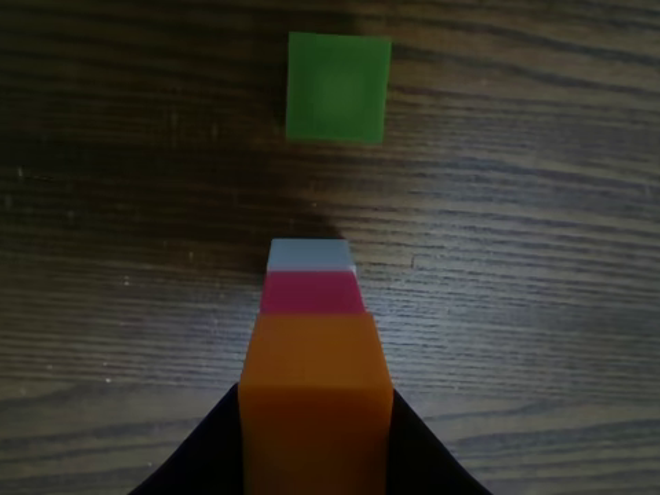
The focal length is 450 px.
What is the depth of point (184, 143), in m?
0.142
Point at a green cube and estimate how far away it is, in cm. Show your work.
Pixel: (337, 63)
Edge pixels: (334, 139), (340, 36)
Span in pixels = √((340 - 334)² + (139 - 36)²) = 103 px
Real span ≈ 2.5 cm
Depth = focal length × real span / span in pixels = 450 × 2.5 / 103 = 10.9 cm
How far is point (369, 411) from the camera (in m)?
0.081
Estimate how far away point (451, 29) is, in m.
0.134
